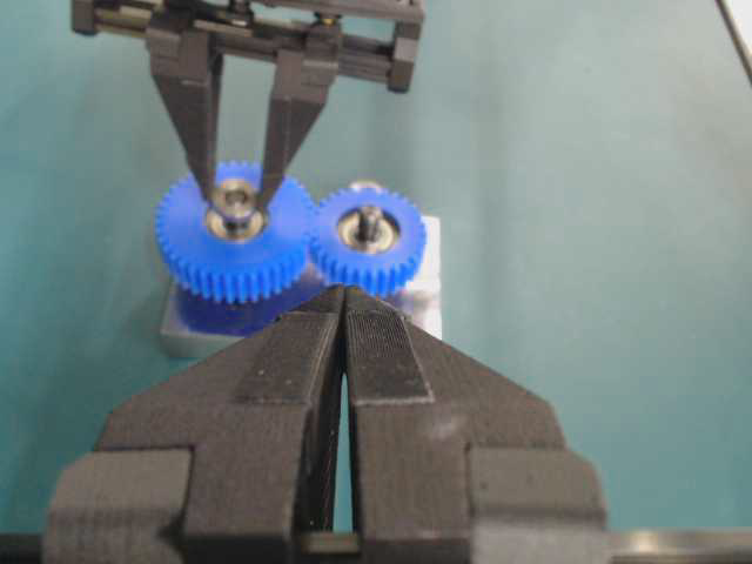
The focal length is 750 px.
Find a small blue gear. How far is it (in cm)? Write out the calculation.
Location: (223, 270)
Edges: (156, 239), (308, 240)
Span in the image = sqrt((308 - 156)^2 + (240 - 239)^2) = 152 px
True span: about 7.7 cm
Distance = focal length * true span / span in the image = 750 * 7.7 / 152 = 38.0 cm
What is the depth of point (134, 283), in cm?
44.3
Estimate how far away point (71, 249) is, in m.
0.454
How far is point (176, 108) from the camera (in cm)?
30.6
